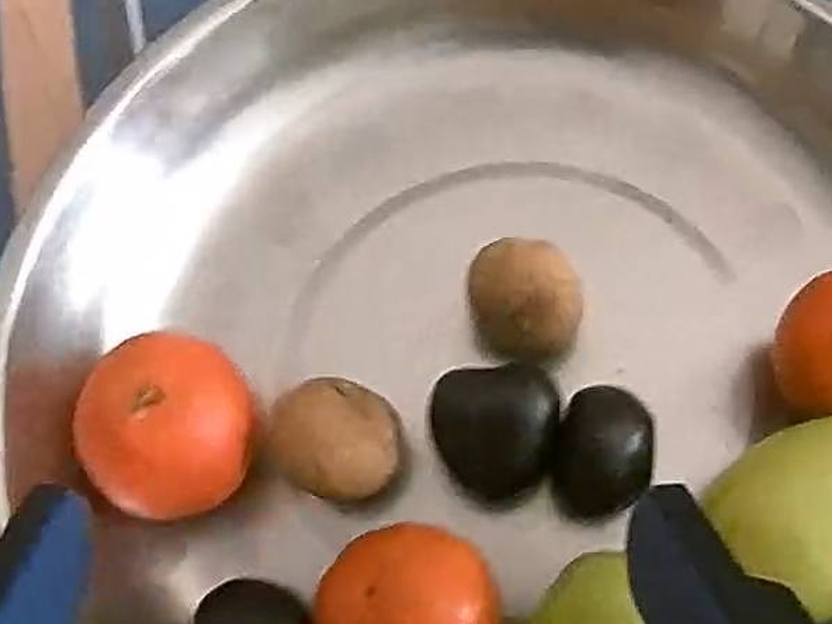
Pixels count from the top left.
Query: Which side edge of the frame is the silver plate seen at (290, 183) farthest from: right or left?
Result: right
Query: Pulling the silver plate seen at (290, 183) to centre it in the picture: is the trailing edge its left or right side?
Result: left
